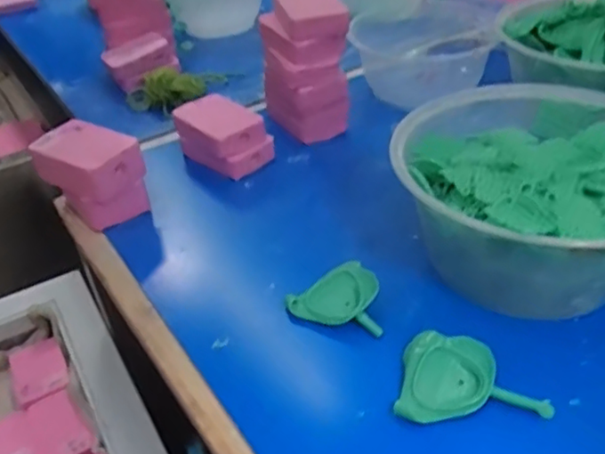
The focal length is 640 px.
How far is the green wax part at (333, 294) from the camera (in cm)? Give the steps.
Opposite edges: (285, 298), (375, 298)
Physical span ≈ 5.3 cm
Span in pixels = 375 − 285 = 90 px
Depth = focal length × physical span / span in pixels = 640 × 5.3 / 90 = 37.7 cm
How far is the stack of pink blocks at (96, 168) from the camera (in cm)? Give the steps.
Opposite edges: (70, 119), (119, 223)
Physical span ≈ 8.3 cm
Span in pixels = √((119 − 70)² + (223 − 119)²) = 115 px
Depth = focal length × physical span / span in pixels = 640 × 8.3 / 115 = 46.2 cm
